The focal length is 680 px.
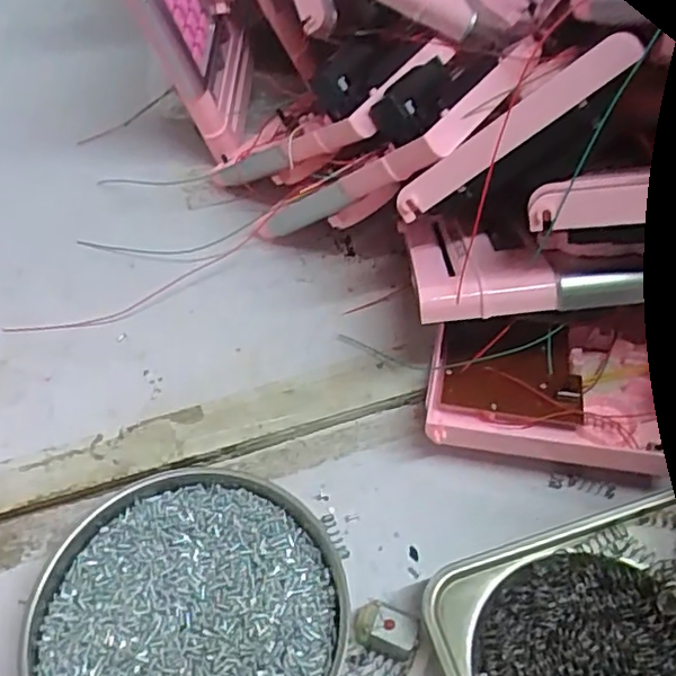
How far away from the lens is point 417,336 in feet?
1.369

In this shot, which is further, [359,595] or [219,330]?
[219,330]

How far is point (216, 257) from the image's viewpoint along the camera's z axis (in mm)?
451

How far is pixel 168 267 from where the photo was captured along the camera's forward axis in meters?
0.447

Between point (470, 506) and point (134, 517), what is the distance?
0.169m

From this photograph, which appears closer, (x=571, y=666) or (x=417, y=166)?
(x=571, y=666)

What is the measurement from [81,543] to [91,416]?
7.5 cm

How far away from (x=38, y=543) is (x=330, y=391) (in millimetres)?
169

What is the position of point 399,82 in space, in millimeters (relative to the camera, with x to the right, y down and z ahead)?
(34, -140, 376)

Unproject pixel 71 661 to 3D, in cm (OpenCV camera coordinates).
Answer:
(-11.3, 13.8, 29.0)

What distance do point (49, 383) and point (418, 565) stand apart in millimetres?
229

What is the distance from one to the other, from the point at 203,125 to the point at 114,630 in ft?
1.088

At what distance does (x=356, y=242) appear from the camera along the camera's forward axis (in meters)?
0.468

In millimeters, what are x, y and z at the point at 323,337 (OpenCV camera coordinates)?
(-9, 0, 413)

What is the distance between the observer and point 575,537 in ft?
1.009

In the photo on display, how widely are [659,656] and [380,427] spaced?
0.559ft

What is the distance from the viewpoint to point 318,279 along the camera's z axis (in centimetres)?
44.4

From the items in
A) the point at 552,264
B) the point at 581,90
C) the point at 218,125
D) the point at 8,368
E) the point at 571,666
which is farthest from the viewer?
the point at 218,125

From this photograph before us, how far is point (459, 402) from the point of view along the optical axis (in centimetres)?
36.5

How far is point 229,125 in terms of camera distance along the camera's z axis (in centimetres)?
49.6

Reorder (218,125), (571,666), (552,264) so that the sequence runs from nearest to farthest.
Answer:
(571,666) → (552,264) → (218,125)

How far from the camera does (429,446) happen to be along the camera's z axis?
1.234 feet

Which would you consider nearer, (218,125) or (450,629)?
(450,629)
